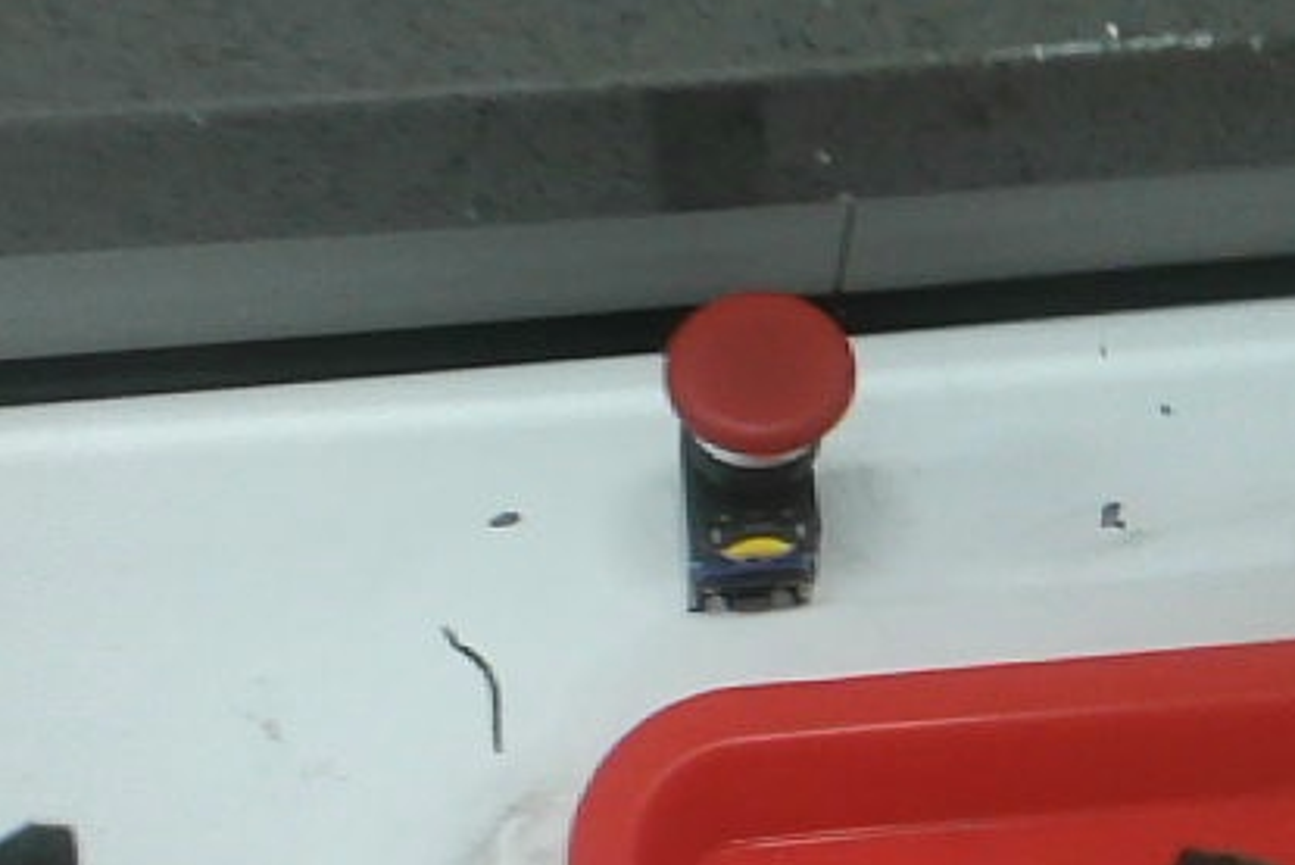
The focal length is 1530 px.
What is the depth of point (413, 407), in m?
0.39
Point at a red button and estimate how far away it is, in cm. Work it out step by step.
Location: (759, 370)
Endpoints: (666, 376), (853, 376)
Size in pixels = 853 - 666 = 187 px
Actual size ~ 3.7 cm
Depth = focal length * actual size / size in pixels = 1530 * 3.7 / 187 = 30.3 cm
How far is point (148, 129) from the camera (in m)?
0.31
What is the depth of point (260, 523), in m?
0.38
